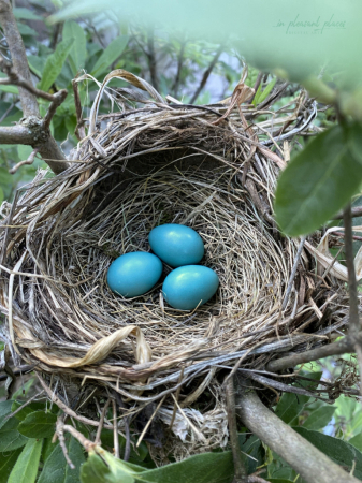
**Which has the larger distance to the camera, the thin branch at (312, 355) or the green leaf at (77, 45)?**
green leaf

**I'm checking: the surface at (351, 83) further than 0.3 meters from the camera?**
No.

